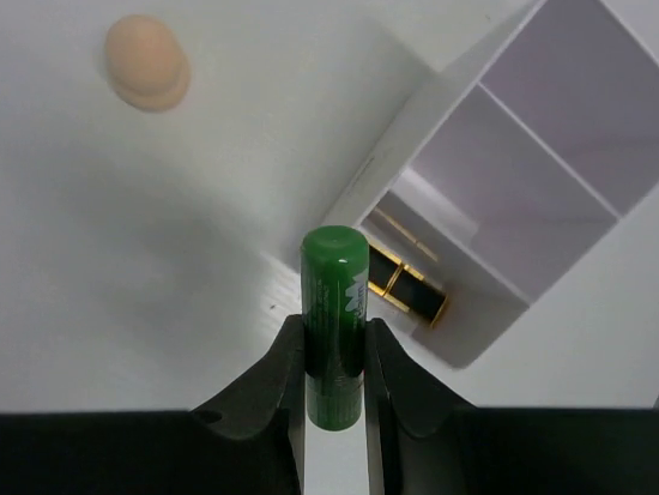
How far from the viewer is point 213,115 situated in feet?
0.889

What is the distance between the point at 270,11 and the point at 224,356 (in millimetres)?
203

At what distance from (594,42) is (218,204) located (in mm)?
200

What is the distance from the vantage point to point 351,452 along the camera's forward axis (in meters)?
0.294

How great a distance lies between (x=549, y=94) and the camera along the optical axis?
23.3 centimetres

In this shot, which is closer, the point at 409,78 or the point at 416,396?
the point at 416,396

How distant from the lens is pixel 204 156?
27.0 centimetres

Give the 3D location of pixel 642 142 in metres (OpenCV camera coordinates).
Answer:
(0.149, -0.050, 0.219)

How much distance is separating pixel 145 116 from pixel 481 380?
268mm

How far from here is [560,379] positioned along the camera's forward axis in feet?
1.101

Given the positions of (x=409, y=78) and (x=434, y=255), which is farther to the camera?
(x=409, y=78)

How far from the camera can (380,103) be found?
297mm

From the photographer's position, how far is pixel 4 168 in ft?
0.802

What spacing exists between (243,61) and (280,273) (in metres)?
0.125

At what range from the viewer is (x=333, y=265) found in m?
0.111

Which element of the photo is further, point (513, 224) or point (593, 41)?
point (513, 224)

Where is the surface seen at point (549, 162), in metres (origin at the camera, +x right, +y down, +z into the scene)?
(0.096, -0.037, 0.202)

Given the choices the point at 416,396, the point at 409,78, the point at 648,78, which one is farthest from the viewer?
the point at 409,78

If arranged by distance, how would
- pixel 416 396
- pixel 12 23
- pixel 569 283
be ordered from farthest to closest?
1. pixel 569 283
2. pixel 12 23
3. pixel 416 396

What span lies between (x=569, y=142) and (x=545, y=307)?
5.09 inches

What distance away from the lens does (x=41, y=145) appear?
0.249 meters

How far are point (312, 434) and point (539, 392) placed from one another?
0.169 metres

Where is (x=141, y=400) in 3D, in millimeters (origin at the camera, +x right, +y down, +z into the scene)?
(-104, 85, 262)
